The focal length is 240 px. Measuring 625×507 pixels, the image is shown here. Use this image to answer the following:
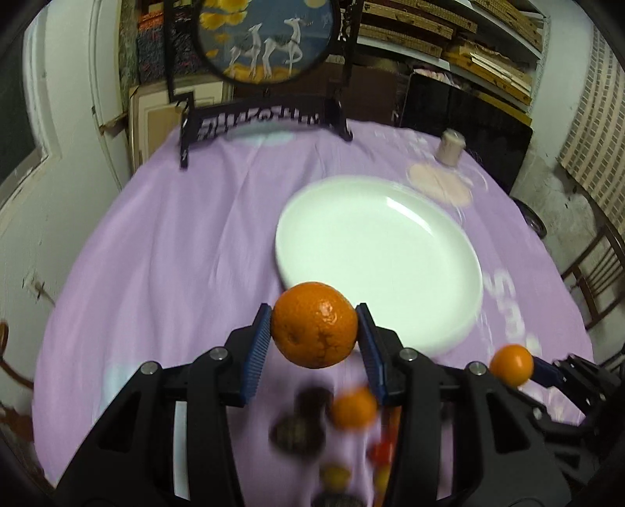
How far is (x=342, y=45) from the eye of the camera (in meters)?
0.400

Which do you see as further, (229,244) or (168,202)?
(168,202)

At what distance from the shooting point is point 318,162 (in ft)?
1.418

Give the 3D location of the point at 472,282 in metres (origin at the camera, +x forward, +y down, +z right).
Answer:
(0.245, 0.043, 0.197)

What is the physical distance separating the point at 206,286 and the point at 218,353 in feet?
0.573

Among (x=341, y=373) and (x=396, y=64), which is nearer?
(x=341, y=373)

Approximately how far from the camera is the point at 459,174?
50.0 centimetres

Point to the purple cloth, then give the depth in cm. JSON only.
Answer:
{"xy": [176, 254], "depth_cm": 25.7}

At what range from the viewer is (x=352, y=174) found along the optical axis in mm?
418

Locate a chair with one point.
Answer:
(594,273)

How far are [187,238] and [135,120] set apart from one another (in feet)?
4.142

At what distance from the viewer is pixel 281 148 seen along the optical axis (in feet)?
1.537

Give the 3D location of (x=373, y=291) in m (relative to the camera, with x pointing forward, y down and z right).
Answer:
(0.251, 0.047, 0.066)

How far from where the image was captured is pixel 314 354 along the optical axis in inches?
3.96

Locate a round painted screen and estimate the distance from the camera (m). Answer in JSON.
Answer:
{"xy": [266, 43], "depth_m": 0.334}

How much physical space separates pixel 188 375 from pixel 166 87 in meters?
0.479

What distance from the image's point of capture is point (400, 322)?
0.227 metres

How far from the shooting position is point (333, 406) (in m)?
0.155

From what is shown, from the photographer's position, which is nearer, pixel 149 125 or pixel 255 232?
pixel 255 232

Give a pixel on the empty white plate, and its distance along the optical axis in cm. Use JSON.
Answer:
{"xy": [375, 250], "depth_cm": 29.1}

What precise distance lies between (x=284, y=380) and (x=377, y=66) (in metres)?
1.367

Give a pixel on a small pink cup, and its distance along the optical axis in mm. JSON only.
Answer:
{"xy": [450, 147], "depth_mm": 490}
